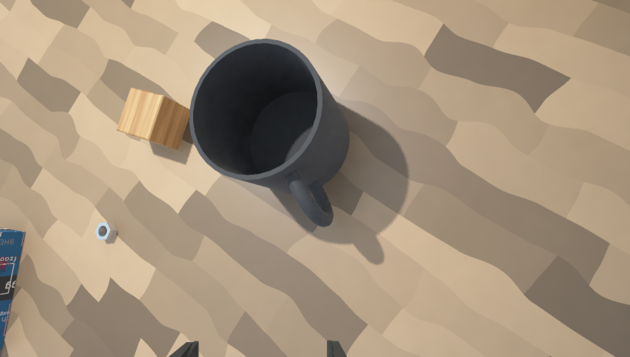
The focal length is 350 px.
In this image, the depth of the block seen at <154, 118> is roughly 295 mm.
Looking at the mug seen at <270, 123> and the surface at <4, 325>, the camera sits closer to the mug seen at <270, 123>.
For the surface at <507, 353> versus the surface at <8, 193>, the deeper object is the surface at <8, 193>.
The surface at <284, 118> and the block seen at <154, 118> are 110 mm apart.
